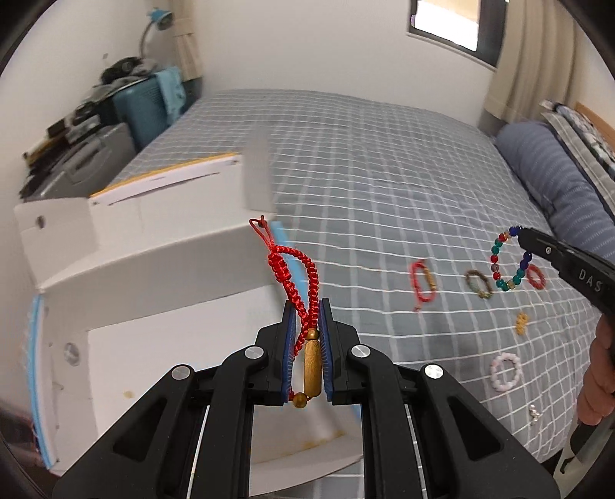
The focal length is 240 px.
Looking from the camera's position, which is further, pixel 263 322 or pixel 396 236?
pixel 396 236

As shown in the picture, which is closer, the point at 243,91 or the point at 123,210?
the point at 123,210

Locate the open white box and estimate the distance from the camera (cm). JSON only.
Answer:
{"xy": [154, 292], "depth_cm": 24.8}

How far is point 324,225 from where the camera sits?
0.423 metres

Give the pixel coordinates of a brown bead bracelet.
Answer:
[479, 284]

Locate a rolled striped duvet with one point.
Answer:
(557, 184)

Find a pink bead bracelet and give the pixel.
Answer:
(506,371)

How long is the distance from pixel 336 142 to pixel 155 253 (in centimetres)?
63.8

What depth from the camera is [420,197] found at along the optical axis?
519mm

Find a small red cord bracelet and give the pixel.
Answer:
(423, 286)

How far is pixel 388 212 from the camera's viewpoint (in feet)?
1.533

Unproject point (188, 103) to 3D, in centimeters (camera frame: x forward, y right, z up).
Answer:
(87.4, -56.9, 72.4)

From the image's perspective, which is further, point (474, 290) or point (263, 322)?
point (474, 290)

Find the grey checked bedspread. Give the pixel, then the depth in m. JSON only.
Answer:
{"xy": [384, 192], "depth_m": 0.518}

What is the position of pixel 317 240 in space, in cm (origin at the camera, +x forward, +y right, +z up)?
(39.7, 1.9, 2.0)

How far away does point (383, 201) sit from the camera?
489 mm

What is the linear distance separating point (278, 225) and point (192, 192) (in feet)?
0.871

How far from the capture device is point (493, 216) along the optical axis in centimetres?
50.2

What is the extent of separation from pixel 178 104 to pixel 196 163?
703mm

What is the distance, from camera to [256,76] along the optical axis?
884mm

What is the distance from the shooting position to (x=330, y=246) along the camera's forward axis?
387 mm

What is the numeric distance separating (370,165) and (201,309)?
54.1 cm

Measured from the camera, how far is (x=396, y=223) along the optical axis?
0.443m
